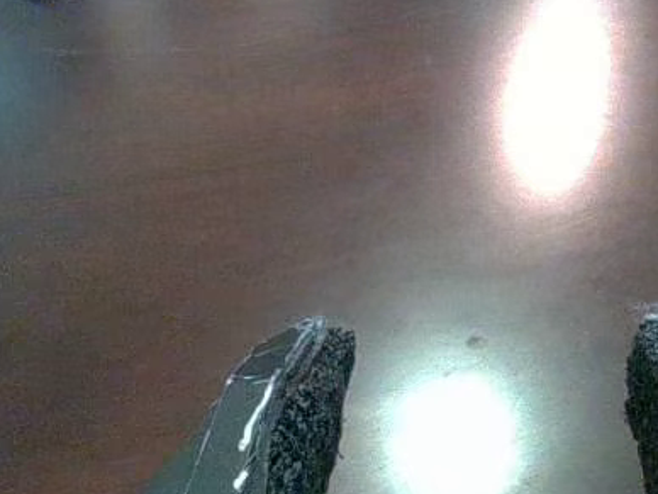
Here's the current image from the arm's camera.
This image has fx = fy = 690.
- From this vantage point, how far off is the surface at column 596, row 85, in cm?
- 38.2 cm
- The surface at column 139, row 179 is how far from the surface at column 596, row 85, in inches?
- 10.0 in
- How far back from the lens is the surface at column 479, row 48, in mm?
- 421 mm
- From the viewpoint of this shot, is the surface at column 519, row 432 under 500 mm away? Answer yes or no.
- Yes
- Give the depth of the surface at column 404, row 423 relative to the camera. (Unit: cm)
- 23.6 cm
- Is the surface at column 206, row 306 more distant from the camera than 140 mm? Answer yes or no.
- Yes
